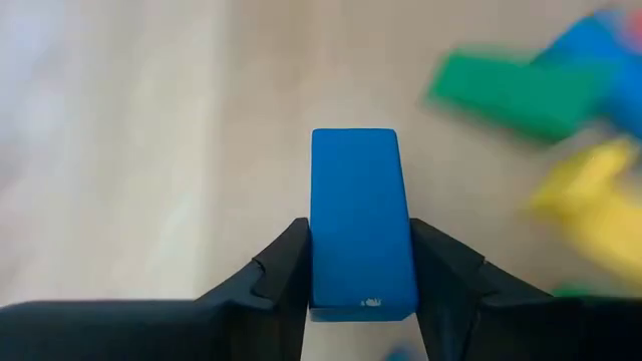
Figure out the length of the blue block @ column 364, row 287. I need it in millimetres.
About 58mm
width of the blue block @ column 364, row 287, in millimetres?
About 27mm
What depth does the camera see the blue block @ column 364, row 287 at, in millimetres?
About 83mm
